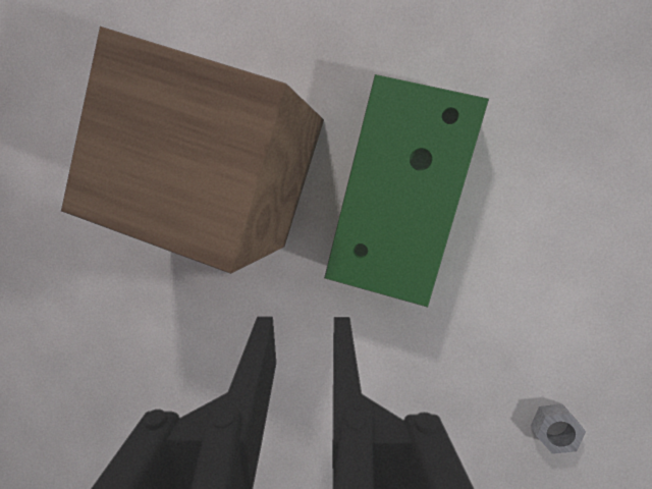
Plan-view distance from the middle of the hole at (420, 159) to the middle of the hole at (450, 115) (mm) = 18
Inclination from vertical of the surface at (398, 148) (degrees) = 90
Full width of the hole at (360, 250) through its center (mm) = 6
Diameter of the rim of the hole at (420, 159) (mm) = 8
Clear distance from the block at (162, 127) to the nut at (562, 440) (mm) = 127
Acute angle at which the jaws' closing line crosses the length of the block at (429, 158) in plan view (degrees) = 76
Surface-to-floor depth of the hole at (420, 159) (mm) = 6
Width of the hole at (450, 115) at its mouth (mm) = 6
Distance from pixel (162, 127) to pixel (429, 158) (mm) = 92
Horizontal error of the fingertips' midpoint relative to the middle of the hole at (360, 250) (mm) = 29
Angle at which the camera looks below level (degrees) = 78
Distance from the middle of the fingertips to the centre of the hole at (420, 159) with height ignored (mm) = 69
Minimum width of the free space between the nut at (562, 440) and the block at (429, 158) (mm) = 67
